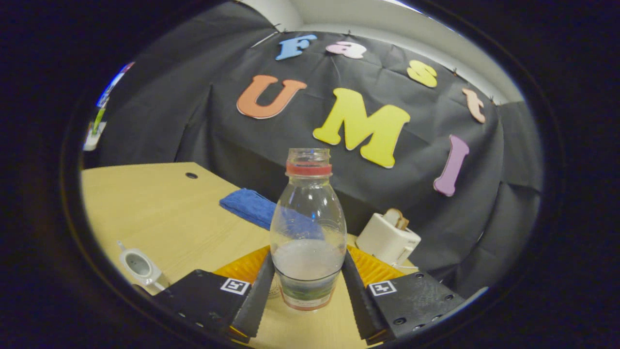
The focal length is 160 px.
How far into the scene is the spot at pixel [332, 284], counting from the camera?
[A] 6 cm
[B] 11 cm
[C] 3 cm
B
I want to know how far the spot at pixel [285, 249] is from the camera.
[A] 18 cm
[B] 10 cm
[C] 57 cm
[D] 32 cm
B
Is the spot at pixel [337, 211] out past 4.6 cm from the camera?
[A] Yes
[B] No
A
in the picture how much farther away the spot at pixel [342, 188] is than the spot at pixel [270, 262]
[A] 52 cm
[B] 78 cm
A
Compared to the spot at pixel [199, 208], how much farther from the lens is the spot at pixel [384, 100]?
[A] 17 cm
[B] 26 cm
B
